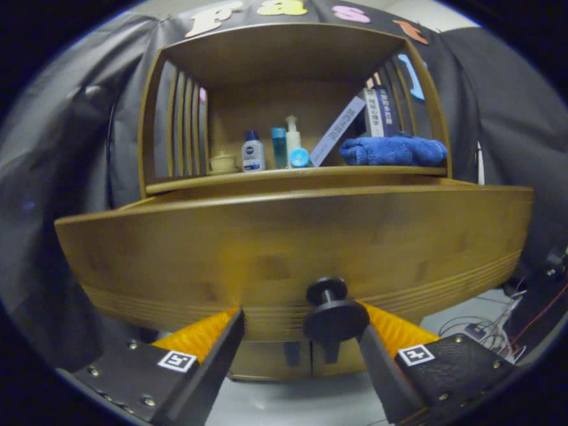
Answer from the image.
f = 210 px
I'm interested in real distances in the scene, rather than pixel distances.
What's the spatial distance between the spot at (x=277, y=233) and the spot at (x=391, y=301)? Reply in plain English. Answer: Best guess: 9.8 cm.
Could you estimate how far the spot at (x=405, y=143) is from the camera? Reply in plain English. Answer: 28.5 cm or so.
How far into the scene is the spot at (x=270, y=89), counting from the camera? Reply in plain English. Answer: The camera is 59.4 cm from the spot at (x=270, y=89).
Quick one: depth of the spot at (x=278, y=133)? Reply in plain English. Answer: That's 54.5 cm.
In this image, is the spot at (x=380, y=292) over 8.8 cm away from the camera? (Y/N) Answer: Y
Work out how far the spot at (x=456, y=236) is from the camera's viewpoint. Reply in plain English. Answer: Its depth is about 11.1 cm.
